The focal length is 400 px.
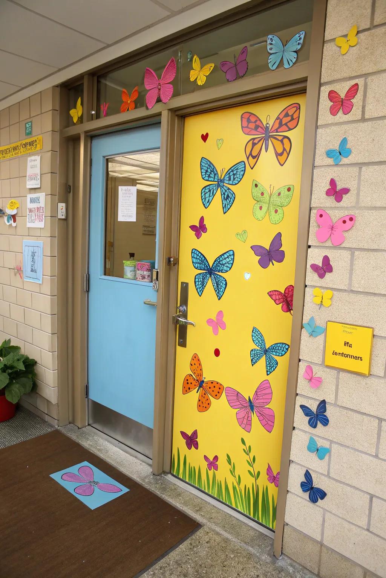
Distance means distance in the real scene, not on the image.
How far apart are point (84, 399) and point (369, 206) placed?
2.33m

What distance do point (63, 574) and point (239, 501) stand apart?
0.88 meters

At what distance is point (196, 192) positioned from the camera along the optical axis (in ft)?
6.91

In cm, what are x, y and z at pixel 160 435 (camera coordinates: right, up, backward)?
(-19, -87, -232)

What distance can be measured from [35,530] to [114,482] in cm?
48

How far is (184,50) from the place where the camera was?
204 centimetres

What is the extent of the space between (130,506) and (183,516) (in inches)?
11.2

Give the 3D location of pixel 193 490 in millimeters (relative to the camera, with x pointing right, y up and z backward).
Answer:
(5, -1137, -2227)

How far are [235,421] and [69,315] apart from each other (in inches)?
59.3

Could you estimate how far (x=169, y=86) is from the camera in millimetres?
2062

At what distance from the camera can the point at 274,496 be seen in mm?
1904

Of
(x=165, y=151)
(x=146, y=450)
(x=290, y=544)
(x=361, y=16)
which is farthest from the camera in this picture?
(x=146, y=450)

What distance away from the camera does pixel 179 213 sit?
2189 mm

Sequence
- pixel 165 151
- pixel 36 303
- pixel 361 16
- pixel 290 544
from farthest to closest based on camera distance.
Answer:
pixel 36 303
pixel 165 151
pixel 290 544
pixel 361 16

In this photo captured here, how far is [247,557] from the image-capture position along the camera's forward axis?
5.79ft

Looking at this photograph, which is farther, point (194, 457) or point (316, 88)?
point (194, 457)

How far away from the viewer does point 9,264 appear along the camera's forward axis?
3.24 meters

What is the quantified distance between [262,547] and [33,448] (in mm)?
1595

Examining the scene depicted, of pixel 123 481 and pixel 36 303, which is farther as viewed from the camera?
pixel 36 303

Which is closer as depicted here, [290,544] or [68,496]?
[290,544]

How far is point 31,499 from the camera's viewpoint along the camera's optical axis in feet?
6.96

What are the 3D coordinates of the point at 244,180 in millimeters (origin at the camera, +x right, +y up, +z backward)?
(248, 521, -1901)

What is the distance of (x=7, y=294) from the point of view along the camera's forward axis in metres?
3.30
